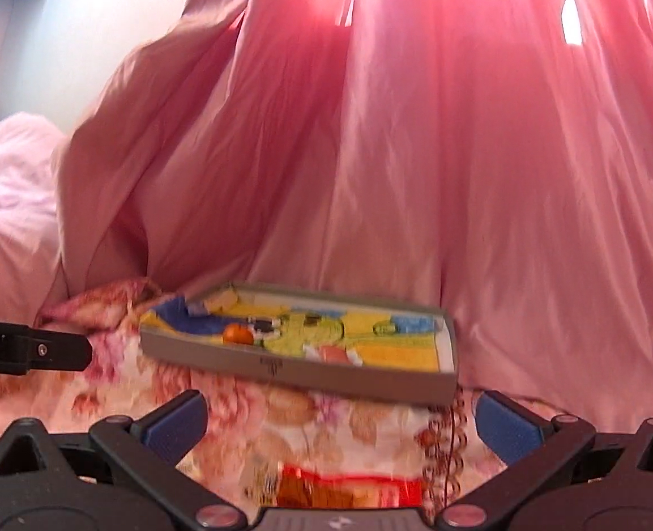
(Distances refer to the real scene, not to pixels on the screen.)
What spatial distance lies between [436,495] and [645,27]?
751mm

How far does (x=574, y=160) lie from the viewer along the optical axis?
0.552 meters

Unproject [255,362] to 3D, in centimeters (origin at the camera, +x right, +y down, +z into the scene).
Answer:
(-6.9, 9.3, 39.7)

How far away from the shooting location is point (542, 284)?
0.559 meters

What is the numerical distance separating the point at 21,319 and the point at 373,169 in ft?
1.707

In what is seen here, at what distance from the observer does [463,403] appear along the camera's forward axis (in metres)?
0.384

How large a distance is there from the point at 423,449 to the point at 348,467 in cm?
7.3

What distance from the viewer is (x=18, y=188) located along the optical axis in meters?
0.583

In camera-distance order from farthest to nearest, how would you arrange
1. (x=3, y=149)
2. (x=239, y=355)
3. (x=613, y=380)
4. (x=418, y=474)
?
1. (x=3, y=149)
2. (x=613, y=380)
3. (x=239, y=355)
4. (x=418, y=474)

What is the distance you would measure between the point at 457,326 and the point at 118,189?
0.534 m

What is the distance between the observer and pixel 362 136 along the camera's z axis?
56.3cm

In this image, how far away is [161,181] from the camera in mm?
564

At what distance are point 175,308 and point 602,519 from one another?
51.2cm

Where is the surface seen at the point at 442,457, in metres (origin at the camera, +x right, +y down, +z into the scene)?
(0.108, 0.178, 0.352)

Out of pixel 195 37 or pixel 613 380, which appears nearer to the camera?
pixel 613 380

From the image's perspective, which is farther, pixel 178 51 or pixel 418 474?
pixel 178 51

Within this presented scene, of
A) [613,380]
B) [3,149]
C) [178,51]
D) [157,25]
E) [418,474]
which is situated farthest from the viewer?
[157,25]

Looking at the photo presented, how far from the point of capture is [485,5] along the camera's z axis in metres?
0.584

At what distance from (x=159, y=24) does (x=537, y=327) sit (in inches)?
40.78

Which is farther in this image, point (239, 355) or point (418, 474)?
point (239, 355)

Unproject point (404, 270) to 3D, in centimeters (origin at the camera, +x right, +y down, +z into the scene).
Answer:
(11.1, 0.6, 59.5)

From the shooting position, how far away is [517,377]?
1.444 feet

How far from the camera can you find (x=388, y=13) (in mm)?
526
